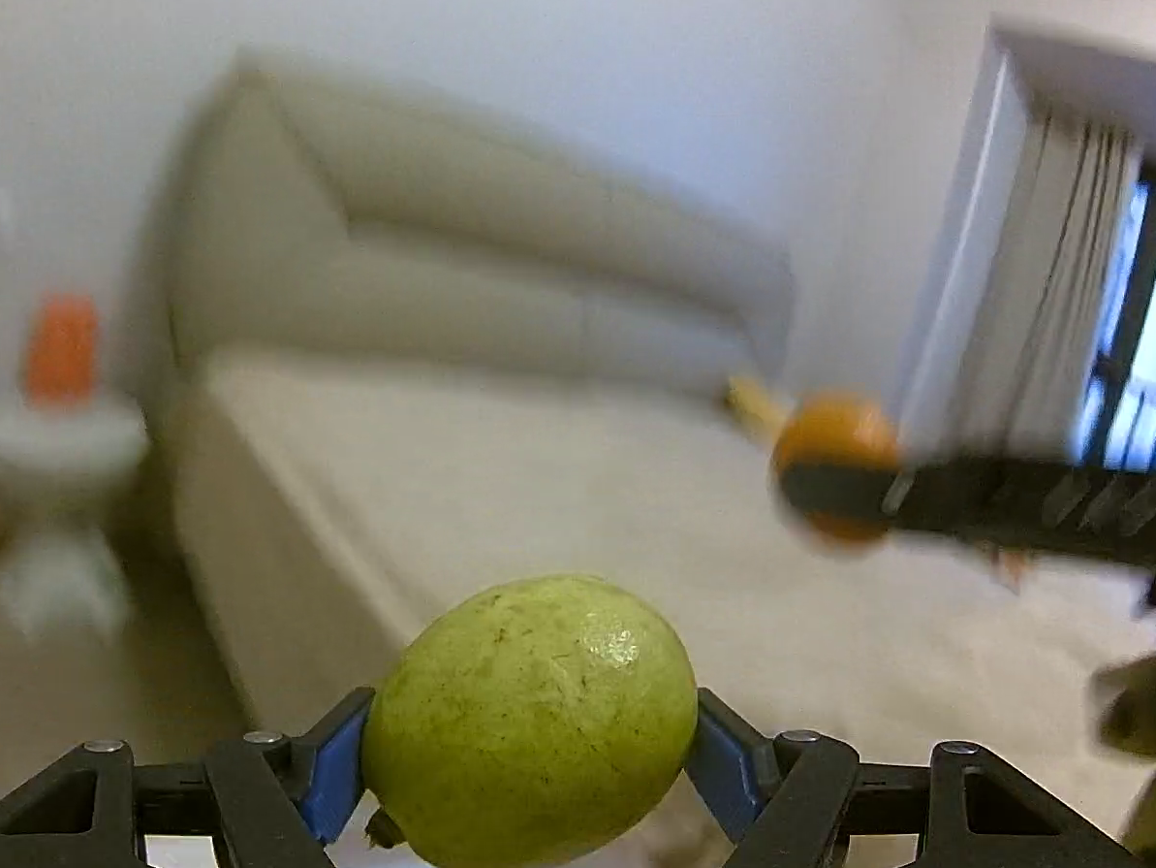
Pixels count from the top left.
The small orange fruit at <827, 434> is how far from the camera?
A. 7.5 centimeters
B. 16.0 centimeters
B
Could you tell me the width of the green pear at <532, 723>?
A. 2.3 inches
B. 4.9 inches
A
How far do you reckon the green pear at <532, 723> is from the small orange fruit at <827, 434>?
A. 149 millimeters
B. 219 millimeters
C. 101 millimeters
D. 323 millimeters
C
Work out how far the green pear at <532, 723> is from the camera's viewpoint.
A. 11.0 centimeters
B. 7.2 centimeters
A
